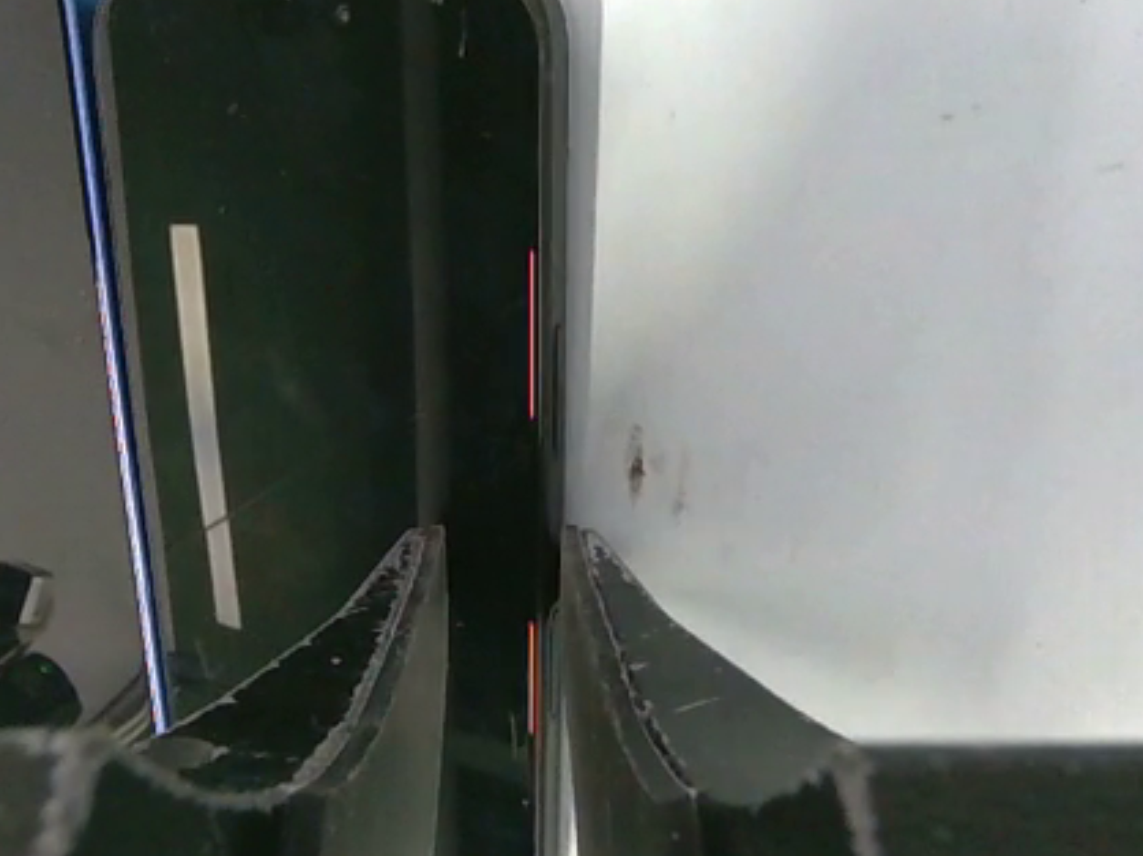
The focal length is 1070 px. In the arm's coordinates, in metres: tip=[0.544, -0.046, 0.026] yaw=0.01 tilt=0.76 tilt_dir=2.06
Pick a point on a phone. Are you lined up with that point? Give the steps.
Phone: at (332, 129)
Going straight down, the gripper lands at: (503, 544)
Offset right in the image ~ -0.018 m
Offset up in the image ~ 0.055 m
Image right, in the arm's axes = (cos(yaw), sin(yaw)) = (cos(0.01), sin(0.01)) = (1.000, 0.010)
Image up, in the arm's axes = (-sin(yaw), cos(yaw)) = (-0.010, 1.000)
Move = offset right * image right + offset up * image up = -0.018 * (1.000, 0.010) + 0.055 * (-0.010, 1.000) = (-0.019, 0.055) m
New position = tip + move = (0.544, -0.046) + (-0.019, 0.055) = (0.525, 0.009) m
Length of the move = sqrt((-0.019)**2 + 0.055**2) = 0.058 m
Lined up (within 0.02 m)? 0.058 >= 0.02, so no
